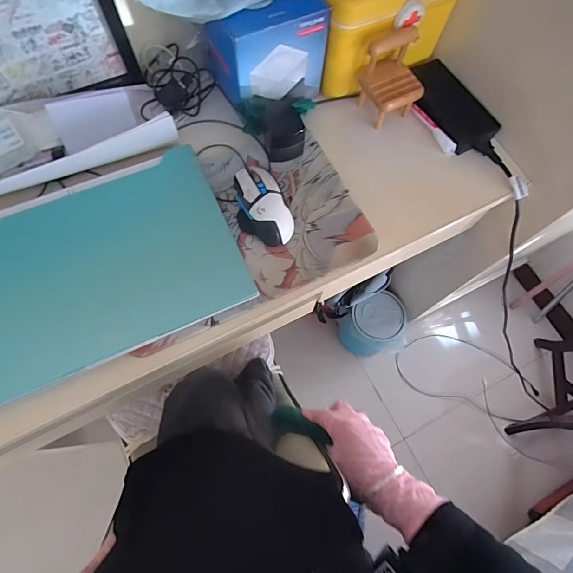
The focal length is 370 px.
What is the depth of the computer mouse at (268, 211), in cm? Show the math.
Opposite edges: (242, 168), (278, 246)
True size ≈ 12.0 cm
Apparent size = sqrt((278 - 242)^2 + (246 - 168)^2) = 86 px
Distance = focal length * true size / apparent size = 370 * 12.0 / 86 = 51.6 cm
